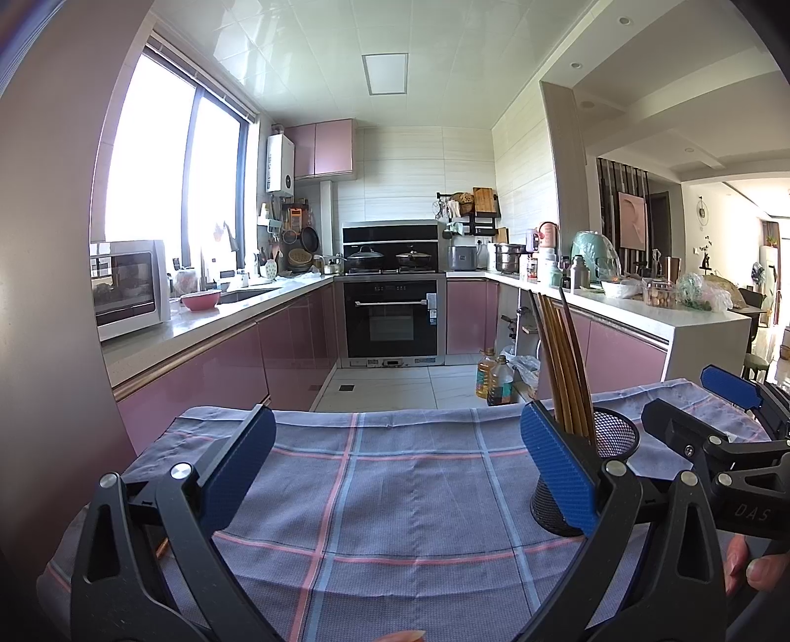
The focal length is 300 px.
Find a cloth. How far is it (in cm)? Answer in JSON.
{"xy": [371, 525], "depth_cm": 23.3}
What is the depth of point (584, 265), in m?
1.268
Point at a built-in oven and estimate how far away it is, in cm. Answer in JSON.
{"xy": [393, 322], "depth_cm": 251.1}
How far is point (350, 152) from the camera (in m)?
2.467
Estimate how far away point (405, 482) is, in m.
0.292
